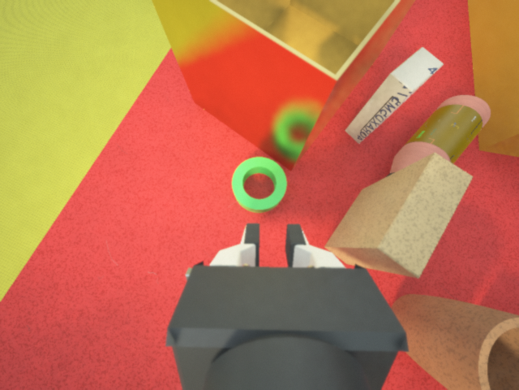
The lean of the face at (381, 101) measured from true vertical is 0°.
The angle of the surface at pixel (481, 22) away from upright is 0°.
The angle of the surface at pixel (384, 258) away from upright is 1°.
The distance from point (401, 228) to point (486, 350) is 8 cm.
